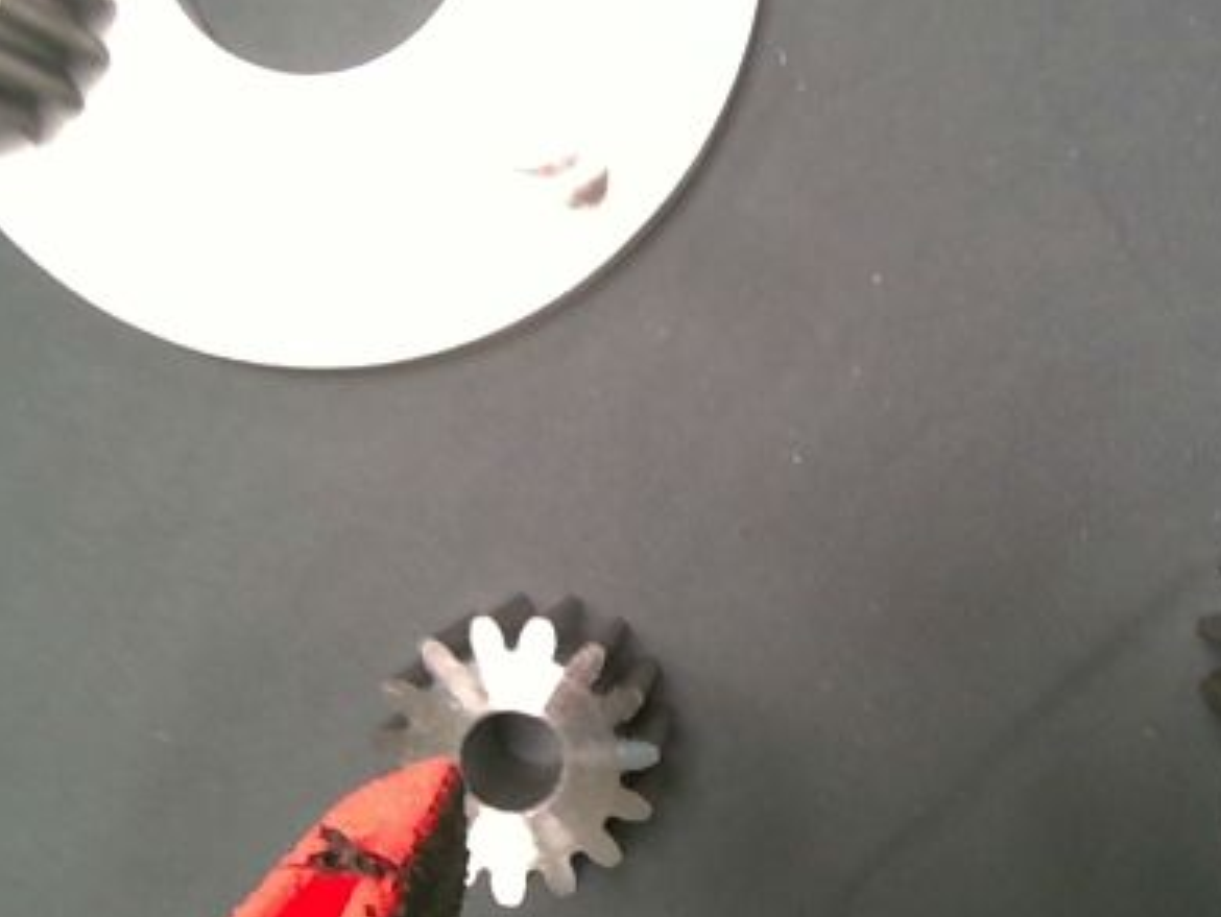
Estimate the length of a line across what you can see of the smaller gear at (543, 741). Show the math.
Physical span ≈ 4.1 cm
Opposite edges: (474, 621), (615, 866)
Span in the image = √((615 - 474)² + (866 - 621)²) = 283 px
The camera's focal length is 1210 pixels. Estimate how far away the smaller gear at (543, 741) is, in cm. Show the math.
Depth = focal length × physical span / span in the image = 1210 × 4.1 / 283 = 17.5 cm
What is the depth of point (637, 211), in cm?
18.5
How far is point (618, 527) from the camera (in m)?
0.19
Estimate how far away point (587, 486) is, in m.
0.19
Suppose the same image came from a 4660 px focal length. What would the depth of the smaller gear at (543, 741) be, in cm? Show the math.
Depth = focal length × physical span / span in the image = 4660 × 4.1 / 283 = 67.5 cm
